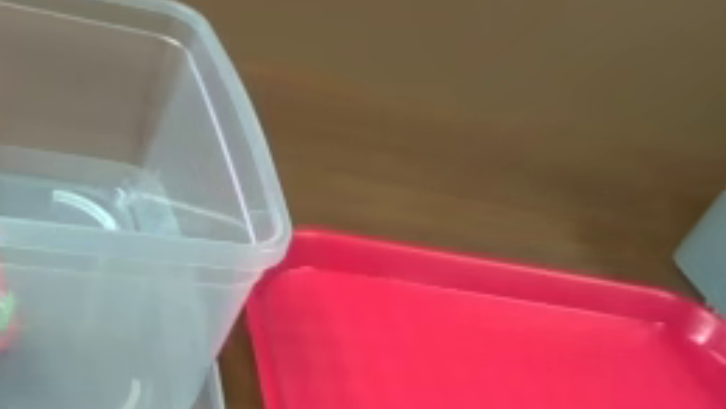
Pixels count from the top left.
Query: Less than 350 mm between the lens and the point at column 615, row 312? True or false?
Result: False
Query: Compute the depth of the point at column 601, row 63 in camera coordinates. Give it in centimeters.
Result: Around 71.2 cm
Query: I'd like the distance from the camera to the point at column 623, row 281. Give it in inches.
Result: Around 22.3 in
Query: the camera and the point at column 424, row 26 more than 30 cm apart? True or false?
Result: True
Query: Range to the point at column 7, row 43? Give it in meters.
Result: Around 0.376 m
